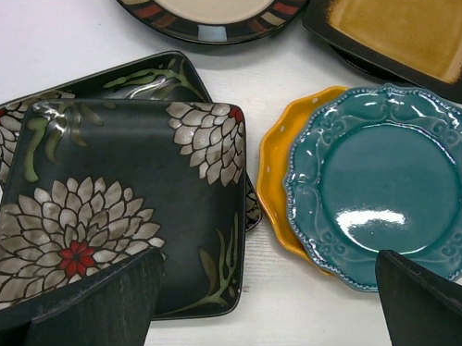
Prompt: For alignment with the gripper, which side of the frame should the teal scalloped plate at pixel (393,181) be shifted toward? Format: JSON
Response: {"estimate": "left"}

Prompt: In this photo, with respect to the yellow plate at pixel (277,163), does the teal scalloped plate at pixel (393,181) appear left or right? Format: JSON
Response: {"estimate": "right"}

